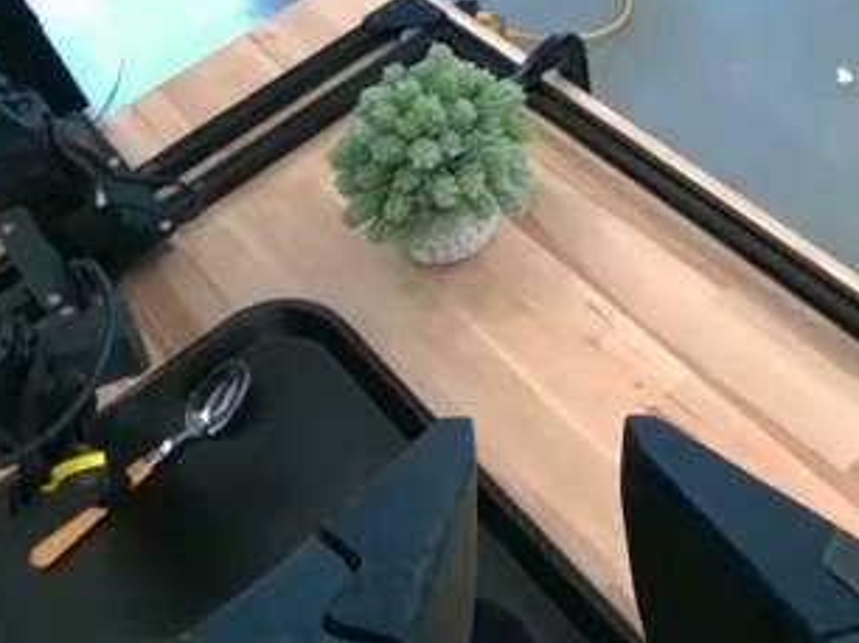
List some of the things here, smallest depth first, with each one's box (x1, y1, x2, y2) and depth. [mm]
green potted plant: [331, 45, 533, 264]; 618 mm
spoon with wooden handle: [28, 359, 253, 570]; 672 mm

